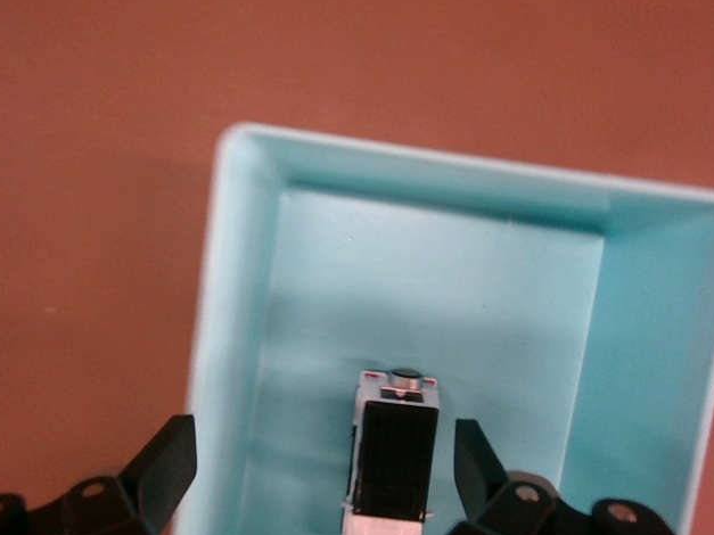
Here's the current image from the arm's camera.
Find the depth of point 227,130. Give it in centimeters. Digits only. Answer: 29.9
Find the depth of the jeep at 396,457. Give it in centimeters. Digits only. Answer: 25.4
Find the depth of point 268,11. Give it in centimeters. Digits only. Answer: 29.5
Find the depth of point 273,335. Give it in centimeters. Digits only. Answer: 30.4
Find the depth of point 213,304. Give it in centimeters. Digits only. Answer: 21.3
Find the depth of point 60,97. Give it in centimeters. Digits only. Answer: 29.9
